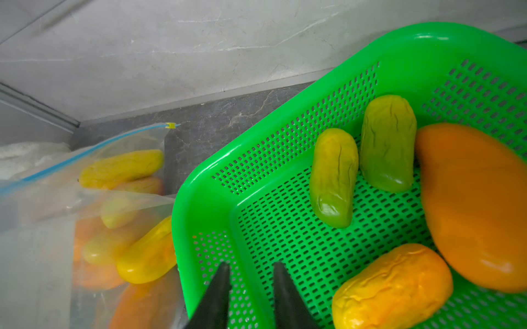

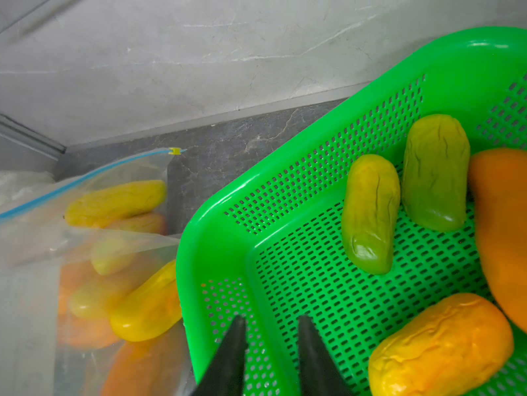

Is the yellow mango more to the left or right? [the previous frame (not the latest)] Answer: left
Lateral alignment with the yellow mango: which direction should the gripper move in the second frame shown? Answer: left
